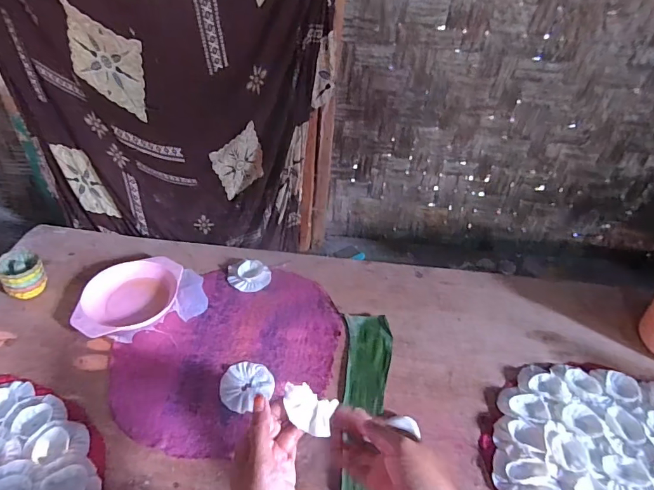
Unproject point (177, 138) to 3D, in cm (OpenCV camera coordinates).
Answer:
(-25.8, -18.4, 72.0)

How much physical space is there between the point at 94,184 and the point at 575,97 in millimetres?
890

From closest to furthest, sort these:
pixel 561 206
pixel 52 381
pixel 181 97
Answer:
pixel 52 381 → pixel 181 97 → pixel 561 206

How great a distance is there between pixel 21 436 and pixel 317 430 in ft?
1.271

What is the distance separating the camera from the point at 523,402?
64.1cm

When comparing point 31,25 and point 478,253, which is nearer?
point 31,25

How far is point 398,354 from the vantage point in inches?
27.16

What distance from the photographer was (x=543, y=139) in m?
0.858

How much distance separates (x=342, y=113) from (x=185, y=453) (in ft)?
2.072

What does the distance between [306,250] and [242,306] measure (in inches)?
9.68

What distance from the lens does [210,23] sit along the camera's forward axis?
1.955 feet

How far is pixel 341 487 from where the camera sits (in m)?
0.538

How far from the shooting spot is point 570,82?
2.550 feet

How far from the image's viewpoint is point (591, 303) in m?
0.827

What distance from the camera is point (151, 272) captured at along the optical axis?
74.2cm

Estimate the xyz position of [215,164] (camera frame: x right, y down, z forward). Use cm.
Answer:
(-20.0, -14.5, 75.4)

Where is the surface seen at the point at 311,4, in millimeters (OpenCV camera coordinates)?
(-24, -332, 586)

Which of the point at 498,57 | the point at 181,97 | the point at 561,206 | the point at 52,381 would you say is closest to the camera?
the point at 52,381

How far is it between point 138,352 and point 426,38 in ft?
2.278

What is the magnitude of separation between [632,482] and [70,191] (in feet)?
3.208

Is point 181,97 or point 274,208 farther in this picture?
point 274,208

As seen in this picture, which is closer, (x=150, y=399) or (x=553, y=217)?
(x=150, y=399)

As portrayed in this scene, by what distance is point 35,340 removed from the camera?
0.645 metres
